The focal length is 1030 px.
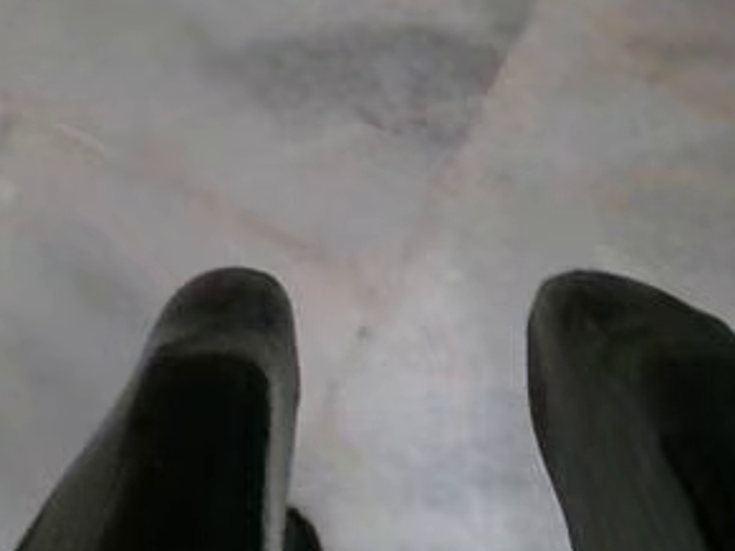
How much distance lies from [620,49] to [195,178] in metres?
0.304

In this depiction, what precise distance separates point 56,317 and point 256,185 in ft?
0.523

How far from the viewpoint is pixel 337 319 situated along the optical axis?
668 mm

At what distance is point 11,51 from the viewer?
68.6cm

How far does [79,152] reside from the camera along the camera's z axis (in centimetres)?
67.7

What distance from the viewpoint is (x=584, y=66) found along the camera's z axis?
2.316 ft

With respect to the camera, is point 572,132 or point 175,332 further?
point 572,132

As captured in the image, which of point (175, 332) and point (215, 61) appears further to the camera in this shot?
point (215, 61)

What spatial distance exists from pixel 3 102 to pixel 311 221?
0.230 metres

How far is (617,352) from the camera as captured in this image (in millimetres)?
82

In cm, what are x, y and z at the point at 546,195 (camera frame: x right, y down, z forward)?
(11.9, -5.4, 69.1)

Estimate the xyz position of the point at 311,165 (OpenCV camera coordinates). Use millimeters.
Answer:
(-37, -75, 686)

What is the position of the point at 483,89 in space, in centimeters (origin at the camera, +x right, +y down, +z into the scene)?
(7.9, -12.7, 70.0)

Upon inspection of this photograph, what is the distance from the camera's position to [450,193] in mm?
687

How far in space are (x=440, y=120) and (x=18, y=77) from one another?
29.4 centimetres

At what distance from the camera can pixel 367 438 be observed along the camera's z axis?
0.655 m

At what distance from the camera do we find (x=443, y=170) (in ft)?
2.263

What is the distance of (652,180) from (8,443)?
0.459m

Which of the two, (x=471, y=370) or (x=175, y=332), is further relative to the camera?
(x=471, y=370)

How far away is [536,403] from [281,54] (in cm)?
62.0

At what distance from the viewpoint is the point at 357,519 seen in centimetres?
64.6
